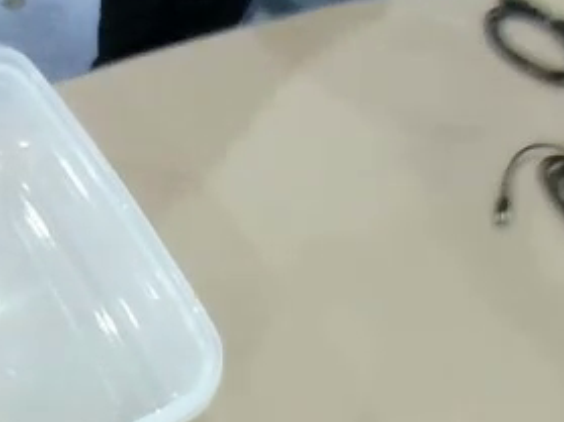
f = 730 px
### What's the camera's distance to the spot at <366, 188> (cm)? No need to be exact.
approximately 70 centimetres

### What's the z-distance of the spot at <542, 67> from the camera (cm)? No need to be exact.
approximately 93 centimetres

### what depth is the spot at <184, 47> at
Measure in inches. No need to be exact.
approximately 30 inches

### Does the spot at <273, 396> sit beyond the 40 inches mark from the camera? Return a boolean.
false

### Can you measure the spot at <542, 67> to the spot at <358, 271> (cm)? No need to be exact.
approximately 48 centimetres

